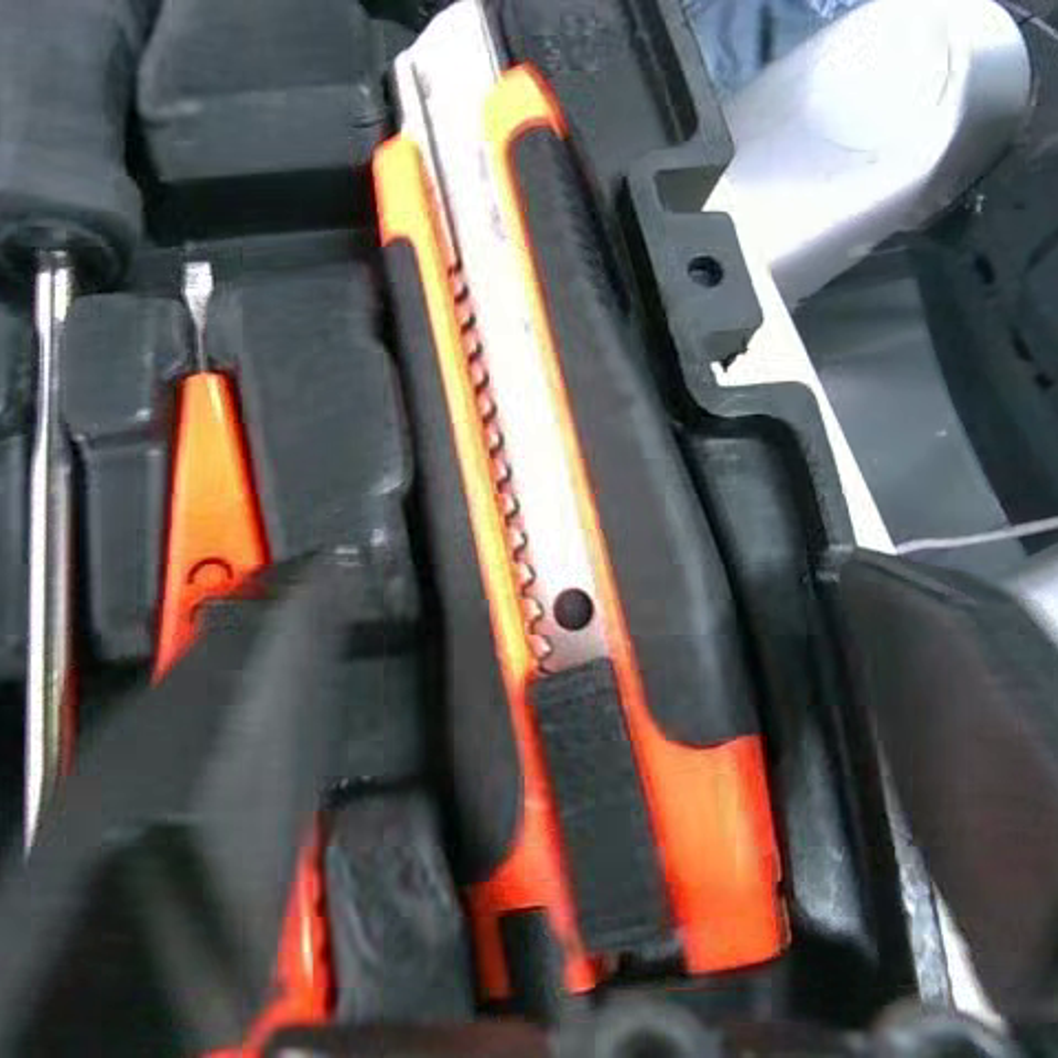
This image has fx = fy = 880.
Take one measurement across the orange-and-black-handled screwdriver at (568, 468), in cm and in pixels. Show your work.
True size ≈ 11.7 cm
Opposite edges: (516, 69), (634, 960)
Size in the image = √((634 − 516)² + (960 − 69)²) = 899 px
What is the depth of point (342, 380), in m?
0.114
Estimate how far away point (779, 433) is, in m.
0.115
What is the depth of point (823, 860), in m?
0.100
